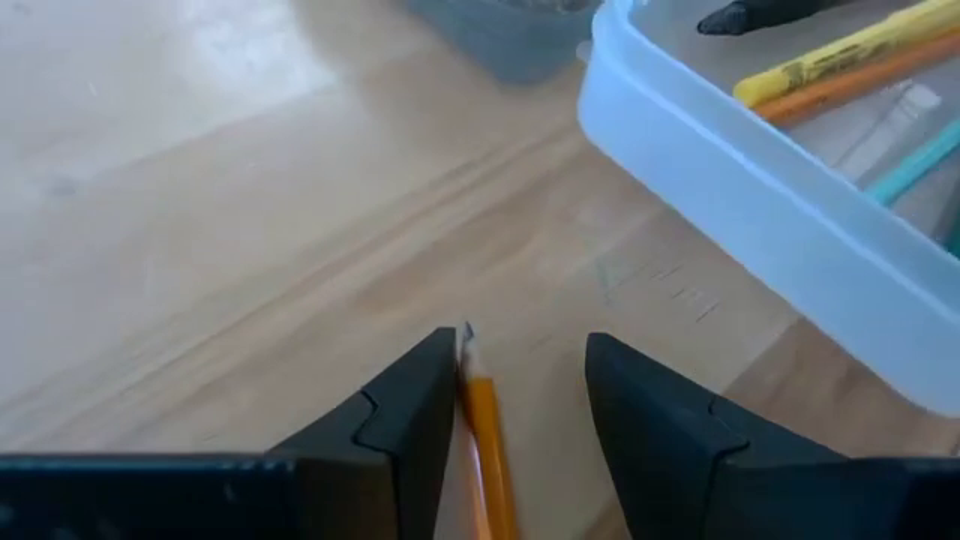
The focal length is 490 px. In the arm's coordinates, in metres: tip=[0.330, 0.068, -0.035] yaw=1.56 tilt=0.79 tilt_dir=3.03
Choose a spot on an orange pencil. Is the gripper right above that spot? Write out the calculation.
Orange pencil: pixel (480, 435)
Going straight down, the gripper lands at: (520, 371)
Offset right in the image ~ -0.010 m
Offset up in the image ~ -0.015 m
Image right, in the arm's axes = (cos(yaw), sin(yaw)) = (cos(1.56), sin(1.56)) = (0.011, 1.000)
Image up, in the arm's axes = (-sin(yaw), cos(yaw)) = (-1.000, 0.011)
Move = offset right * image right + offset up * image up = -0.010 * (0.011, 1.000) + (-0.015) * (-1.000, 0.011) = (0.015, -0.010) m
New position = tip + move = (0.330, 0.068) + (0.015, -0.010) = (0.345, 0.058) m
Distance to move = sqrt(0.015**2 + (-0.010)**2) = 0.018 m
Lined up (within 0.02 m)? 0.018 < 0.02, so yes
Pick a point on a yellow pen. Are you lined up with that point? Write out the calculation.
Yellow pen: pixel (840, 56)
Going straight down, the gripper lands at: (520, 371)
Offset right in the image ~ 0.106 m
Offset up in the image ~ 0.101 m
Image right, in the arm's axes = (cos(yaw), sin(yaw)) = (cos(1.56), sin(1.56)) = (0.011, 1.000)
Image up, in the arm's axes = (-sin(yaw), cos(yaw)) = (-1.000, 0.011)
Move = offset right * image right + offset up * image up = 0.106 * (0.011, 1.000) + 0.101 * (-1.000, 0.011) = (-0.100, 0.107) m
New position = tip + move = (0.330, 0.068) + (-0.100, 0.107) = (0.230, 0.175) m
Distance to move = sqrt((-0.100)**2 + 0.107**2) = 0.146 m
Lined up (within 0.02 m)? 0.146 >= 0.02, so no
